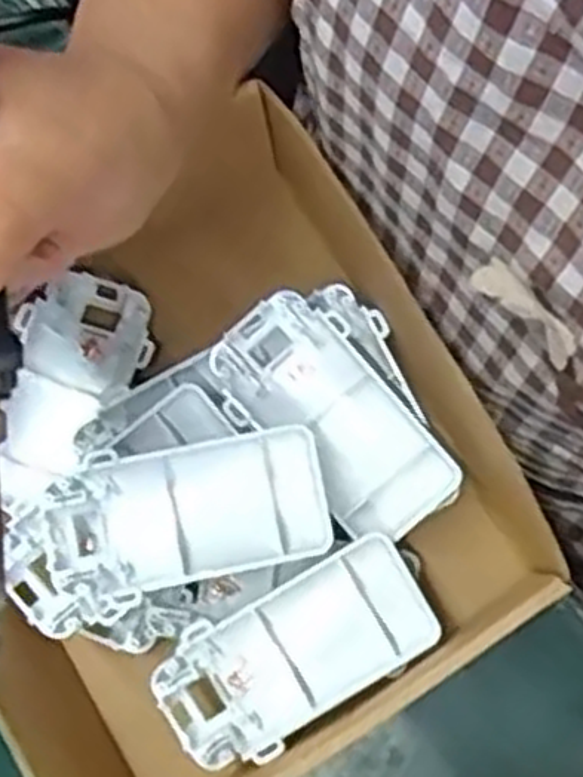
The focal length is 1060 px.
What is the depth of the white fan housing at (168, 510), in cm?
36.1
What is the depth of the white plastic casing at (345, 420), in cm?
38.3
